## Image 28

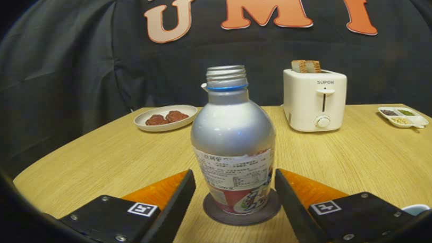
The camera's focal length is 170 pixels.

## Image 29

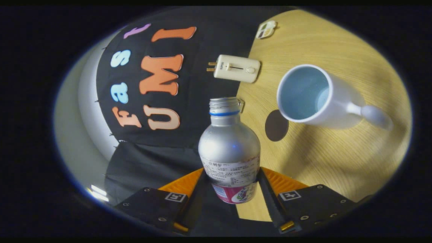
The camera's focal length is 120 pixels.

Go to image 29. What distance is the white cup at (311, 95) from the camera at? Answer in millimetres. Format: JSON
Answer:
{"result_mm": 153}
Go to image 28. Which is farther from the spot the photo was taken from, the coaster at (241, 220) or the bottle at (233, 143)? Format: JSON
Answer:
{"result": "coaster"}
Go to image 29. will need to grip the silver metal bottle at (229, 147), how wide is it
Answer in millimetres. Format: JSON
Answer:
{"result_mm": 57}
